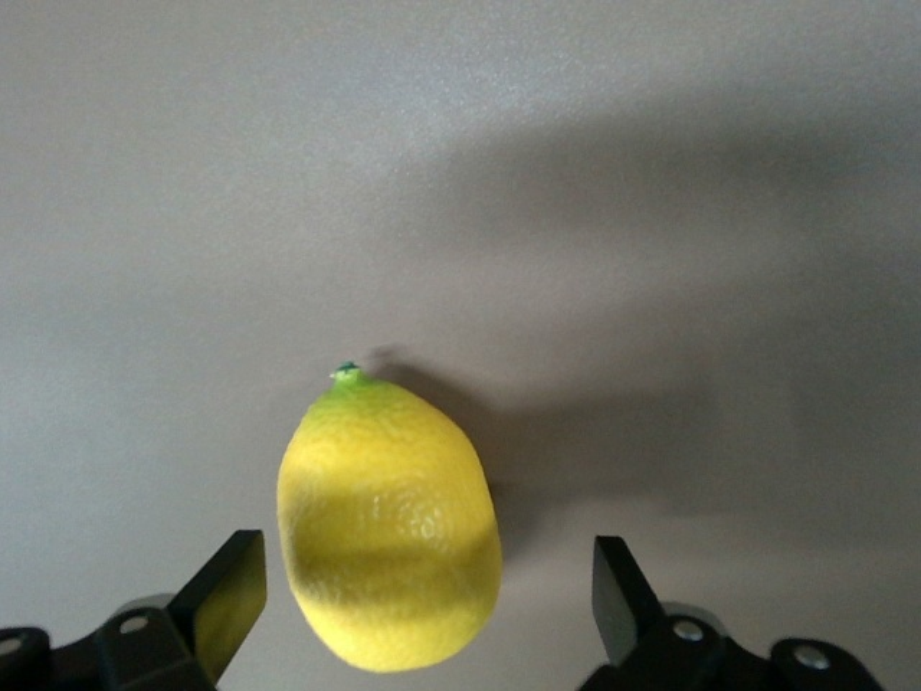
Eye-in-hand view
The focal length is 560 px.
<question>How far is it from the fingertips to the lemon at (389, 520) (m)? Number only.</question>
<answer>0.033</answer>
